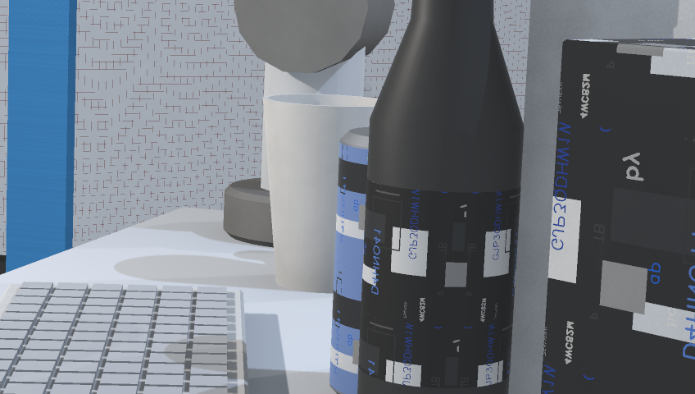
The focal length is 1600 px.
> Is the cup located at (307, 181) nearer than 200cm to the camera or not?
Yes
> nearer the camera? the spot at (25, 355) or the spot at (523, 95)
The spot at (25, 355)
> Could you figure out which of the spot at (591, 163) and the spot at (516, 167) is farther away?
The spot at (516, 167)
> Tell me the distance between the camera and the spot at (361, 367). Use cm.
About 62.6cm
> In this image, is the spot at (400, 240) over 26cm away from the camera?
Yes
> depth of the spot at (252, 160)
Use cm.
About 447.1cm
